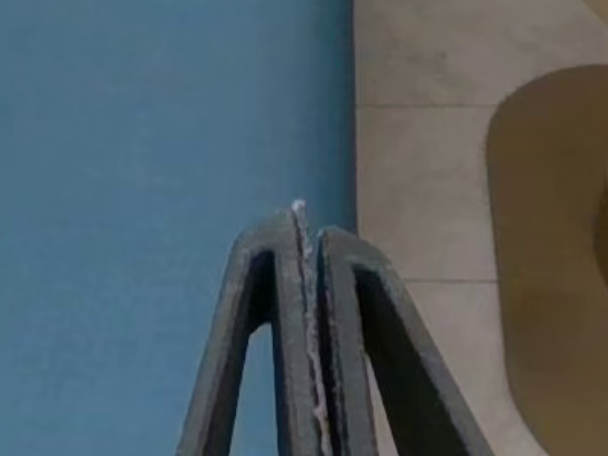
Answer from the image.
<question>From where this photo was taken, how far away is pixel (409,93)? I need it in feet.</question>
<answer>Roughly 5.2 feet.</answer>
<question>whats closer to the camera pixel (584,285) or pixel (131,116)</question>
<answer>Pixel (131,116) is in front.</answer>
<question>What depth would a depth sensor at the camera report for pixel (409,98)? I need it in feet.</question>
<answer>It's roughly 5.1 feet from the lens.</answer>
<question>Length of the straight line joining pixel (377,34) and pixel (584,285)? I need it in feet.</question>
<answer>Approximately 1.9 feet.</answer>
